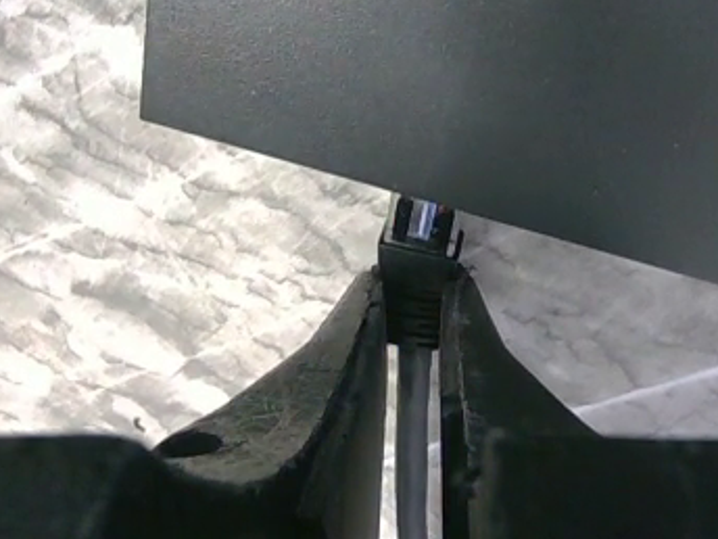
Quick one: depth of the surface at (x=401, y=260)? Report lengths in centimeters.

13.6 centimeters

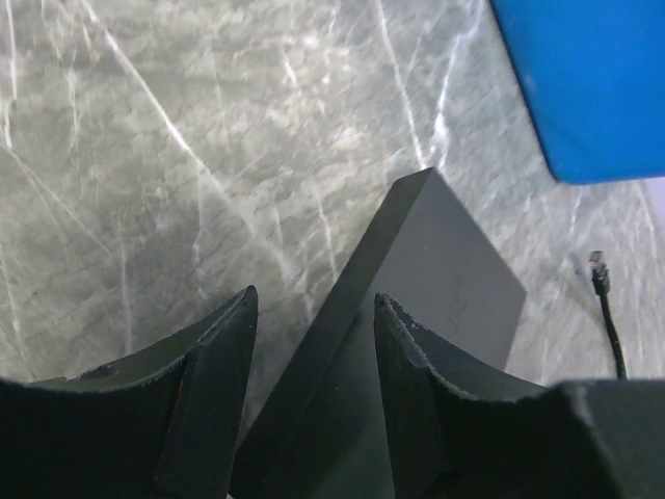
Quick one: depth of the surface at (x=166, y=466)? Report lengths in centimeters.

7.1 centimeters

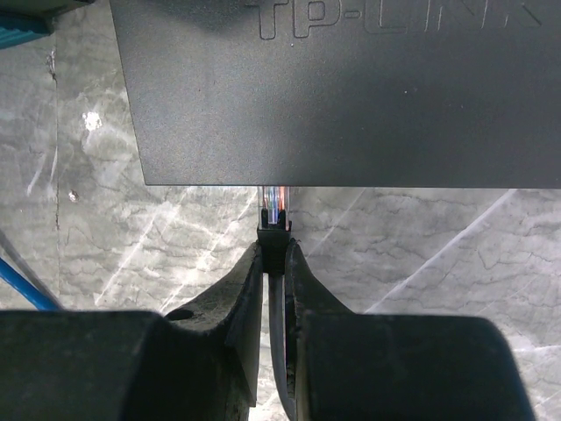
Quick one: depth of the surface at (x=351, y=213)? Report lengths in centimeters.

14.1 centimeters

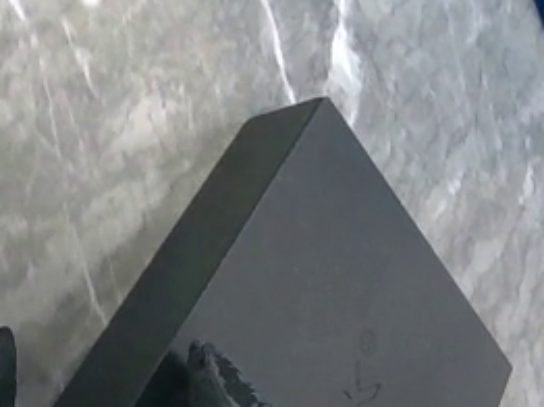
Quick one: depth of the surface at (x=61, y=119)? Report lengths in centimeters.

16.7 centimeters

